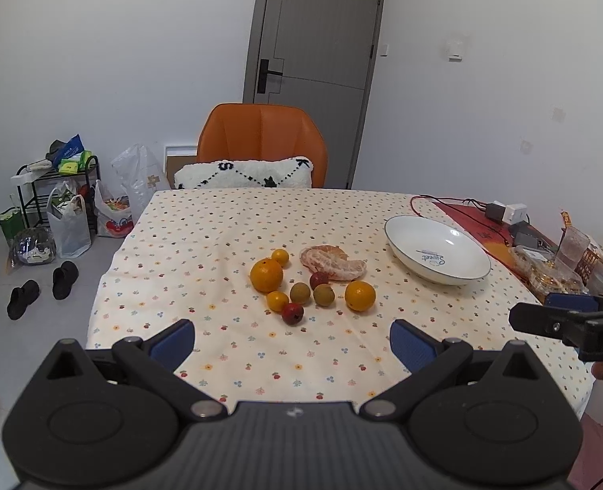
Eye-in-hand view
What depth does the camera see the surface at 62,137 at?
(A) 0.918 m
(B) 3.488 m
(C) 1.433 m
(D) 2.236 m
C
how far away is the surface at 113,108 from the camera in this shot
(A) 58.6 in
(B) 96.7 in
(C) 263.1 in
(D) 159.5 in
A
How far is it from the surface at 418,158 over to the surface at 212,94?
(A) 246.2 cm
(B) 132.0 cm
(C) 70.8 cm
B
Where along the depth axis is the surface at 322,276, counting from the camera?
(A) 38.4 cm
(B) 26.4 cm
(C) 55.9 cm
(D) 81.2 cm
A
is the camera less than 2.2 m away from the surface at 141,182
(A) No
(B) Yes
B
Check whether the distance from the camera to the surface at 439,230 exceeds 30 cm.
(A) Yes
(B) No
A
